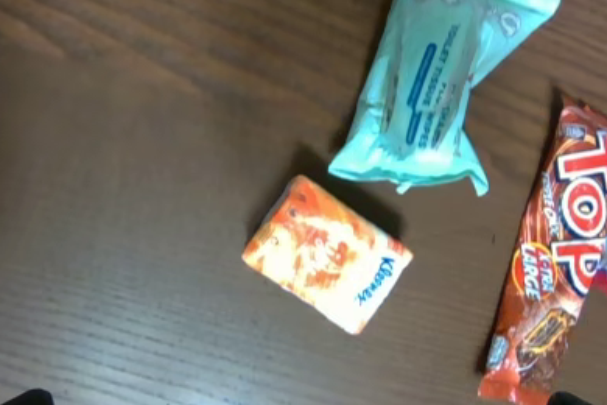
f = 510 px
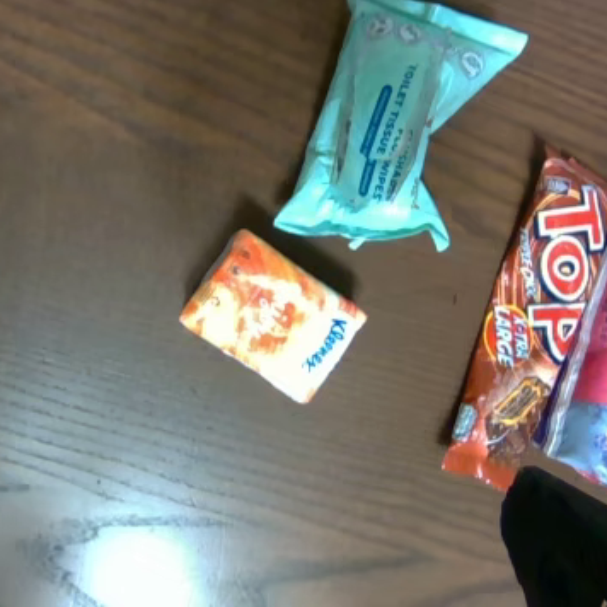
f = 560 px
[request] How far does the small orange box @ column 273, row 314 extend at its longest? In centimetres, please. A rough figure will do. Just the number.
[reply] 7
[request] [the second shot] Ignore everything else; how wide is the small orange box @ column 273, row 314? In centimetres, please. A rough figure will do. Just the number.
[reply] 5
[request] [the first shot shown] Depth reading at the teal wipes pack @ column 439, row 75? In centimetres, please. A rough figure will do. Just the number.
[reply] 24
